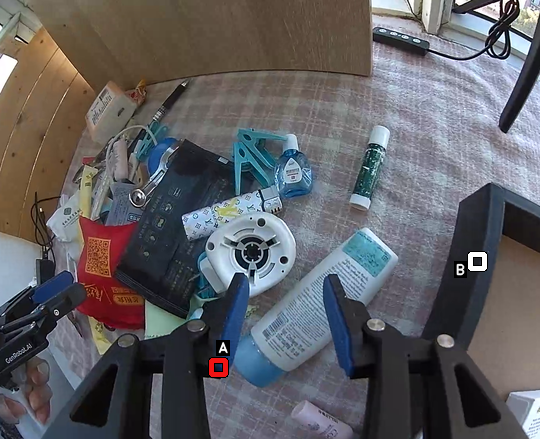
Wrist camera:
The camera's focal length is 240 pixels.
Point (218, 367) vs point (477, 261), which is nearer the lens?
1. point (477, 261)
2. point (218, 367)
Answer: 2
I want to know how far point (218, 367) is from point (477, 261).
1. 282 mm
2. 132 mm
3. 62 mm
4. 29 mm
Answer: 2
